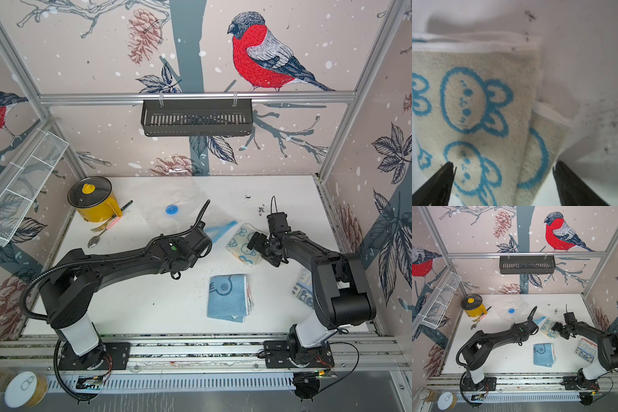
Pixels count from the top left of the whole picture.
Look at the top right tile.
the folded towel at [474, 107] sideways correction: 1.0 inches to the left
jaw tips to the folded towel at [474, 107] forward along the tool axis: 0.8 inches
